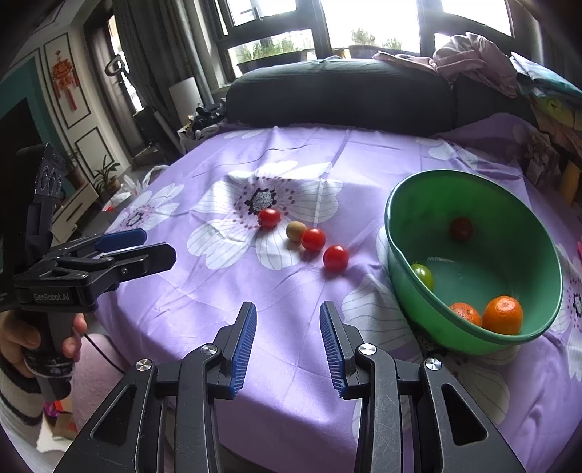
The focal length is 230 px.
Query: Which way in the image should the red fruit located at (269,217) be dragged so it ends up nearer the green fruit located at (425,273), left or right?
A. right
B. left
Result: A.
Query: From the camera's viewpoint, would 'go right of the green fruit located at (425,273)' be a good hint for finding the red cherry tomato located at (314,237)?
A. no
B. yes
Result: A.
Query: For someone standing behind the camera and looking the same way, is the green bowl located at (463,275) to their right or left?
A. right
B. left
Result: A.
